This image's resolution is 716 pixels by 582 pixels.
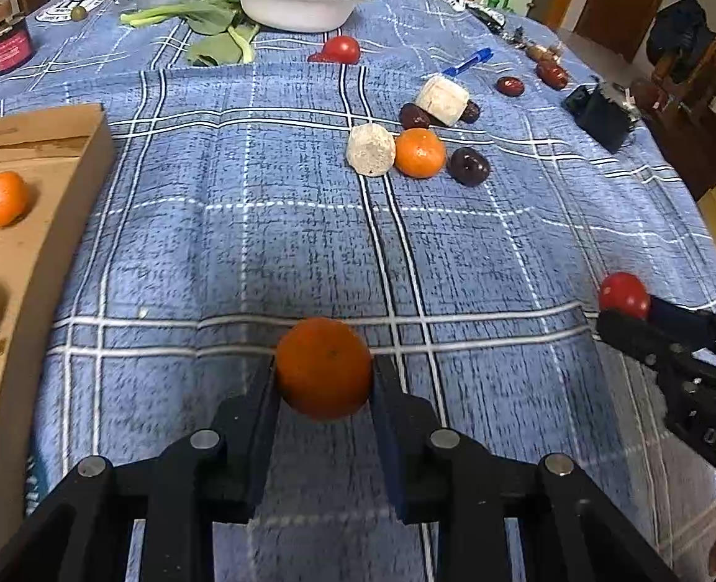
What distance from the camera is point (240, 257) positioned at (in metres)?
0.181

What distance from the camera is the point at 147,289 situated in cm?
16.1

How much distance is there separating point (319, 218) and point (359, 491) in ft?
0.451

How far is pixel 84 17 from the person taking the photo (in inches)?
11.91

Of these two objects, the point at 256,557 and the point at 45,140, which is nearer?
the point at 256,557

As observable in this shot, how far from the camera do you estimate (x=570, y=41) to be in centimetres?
287.1

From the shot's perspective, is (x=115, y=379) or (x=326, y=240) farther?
(x=326, y=240)

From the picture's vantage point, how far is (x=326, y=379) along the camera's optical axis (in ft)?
0.354

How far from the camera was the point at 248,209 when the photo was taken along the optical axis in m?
0.196

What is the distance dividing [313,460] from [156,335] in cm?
8.7

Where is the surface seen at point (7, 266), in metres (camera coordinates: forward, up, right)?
(0.146, 0.010, -0.195)

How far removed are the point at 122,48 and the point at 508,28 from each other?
1.743 ft

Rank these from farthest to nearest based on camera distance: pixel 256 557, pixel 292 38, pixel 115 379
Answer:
pixel 292 38 > pixel 115 379 > pixel 256 557

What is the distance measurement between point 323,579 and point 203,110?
28.2cm

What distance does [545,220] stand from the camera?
0.779 ft

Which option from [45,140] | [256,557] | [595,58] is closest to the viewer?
[256,557]

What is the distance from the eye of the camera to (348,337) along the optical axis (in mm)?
115

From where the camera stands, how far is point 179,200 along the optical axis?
0.189m

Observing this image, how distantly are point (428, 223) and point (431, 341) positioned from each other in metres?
0.073

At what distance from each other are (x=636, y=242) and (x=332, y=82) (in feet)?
0.926

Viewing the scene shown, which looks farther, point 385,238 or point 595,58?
point 595,58

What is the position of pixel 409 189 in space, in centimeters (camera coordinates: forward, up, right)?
(22.8, 6.2, 3.2)

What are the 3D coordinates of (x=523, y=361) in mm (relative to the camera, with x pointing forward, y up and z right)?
(182, -37, 86)
